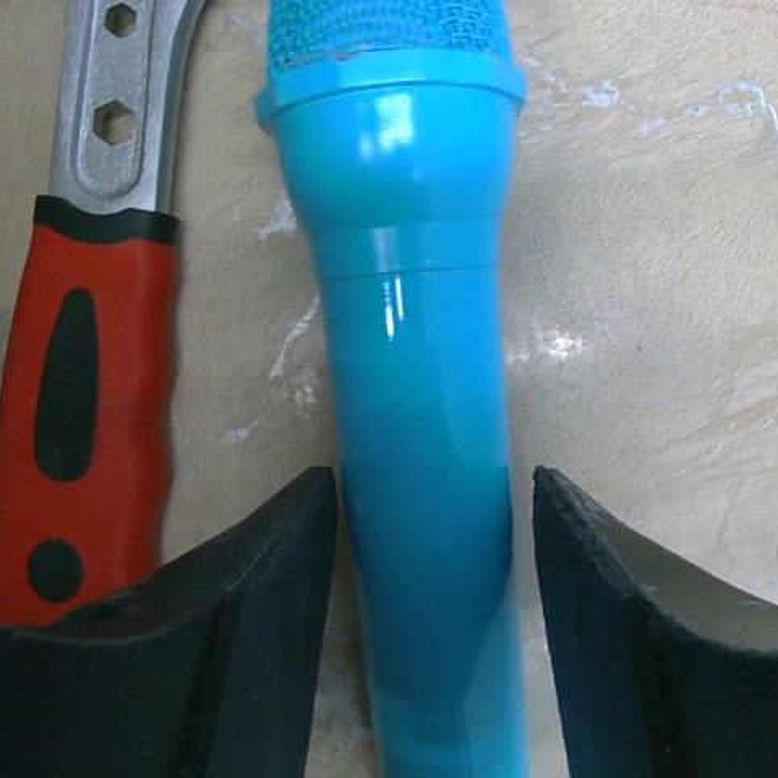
[INFO] the red-handled wrench at pixel <78, 422> offset from gripper (L/R): Left 0.075 m.
[INFO] distance from fingertips to the blue microphone at pixel <420, 355>: 0.041 m.
[INFO] the red-handled wrench at pixel <78, 422> forward offset from the fingertips along the approach axis: 0.017 m.
